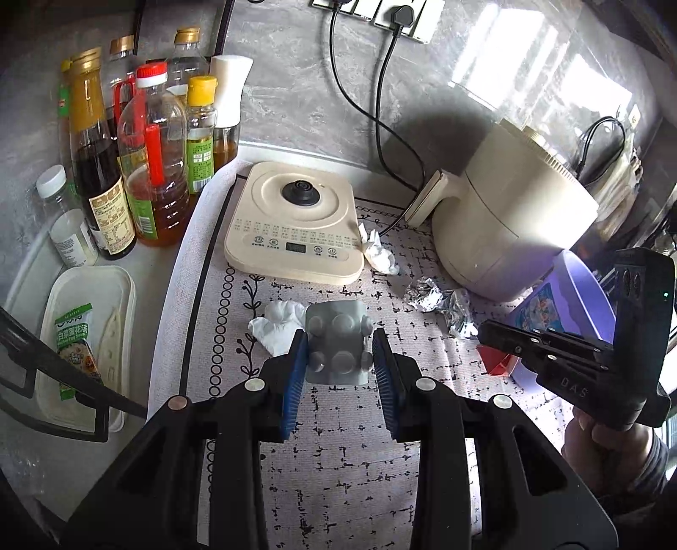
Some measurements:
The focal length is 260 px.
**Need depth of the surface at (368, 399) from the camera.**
Estimated at 9.6 in.

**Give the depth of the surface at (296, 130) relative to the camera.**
Maybe 15.0 in.

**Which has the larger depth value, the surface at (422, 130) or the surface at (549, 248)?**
The surface at (422, 130) is the more distant one.

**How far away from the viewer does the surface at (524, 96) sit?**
12.1 in or so.

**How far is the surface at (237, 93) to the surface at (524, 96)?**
Roughly 19.5 in.

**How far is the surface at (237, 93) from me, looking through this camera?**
Roughly 10.6 in from the viewpoint.

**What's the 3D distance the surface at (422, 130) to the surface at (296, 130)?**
8.5 in or so.

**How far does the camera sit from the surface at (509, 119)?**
I'd estimate 13.9 in.

